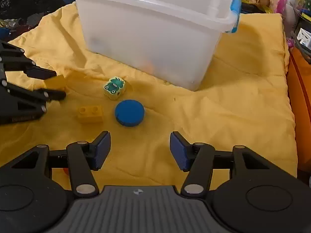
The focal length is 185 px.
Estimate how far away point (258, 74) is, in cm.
31.3
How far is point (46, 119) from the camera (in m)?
0.224
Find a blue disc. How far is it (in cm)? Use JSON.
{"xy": [130, 115], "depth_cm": 23.1}
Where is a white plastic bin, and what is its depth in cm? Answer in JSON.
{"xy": [155, 25], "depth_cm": 22.9}
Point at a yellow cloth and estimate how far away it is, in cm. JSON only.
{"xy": [229, 99], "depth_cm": 27.4}
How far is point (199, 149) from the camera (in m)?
0.096
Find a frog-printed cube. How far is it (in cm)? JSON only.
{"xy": [114, 86], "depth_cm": 25.7}
